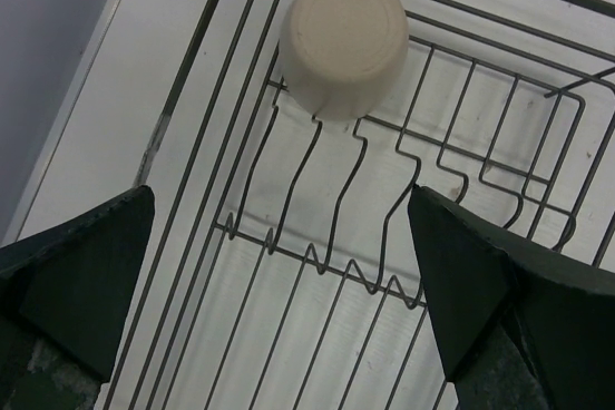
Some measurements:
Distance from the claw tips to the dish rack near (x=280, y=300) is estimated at 0.207 metres.
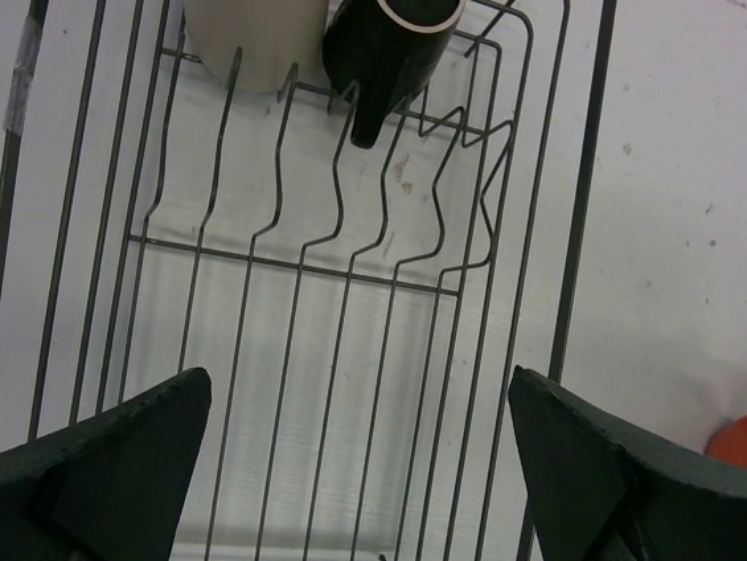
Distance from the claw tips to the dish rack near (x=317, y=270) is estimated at 0.202 metres.
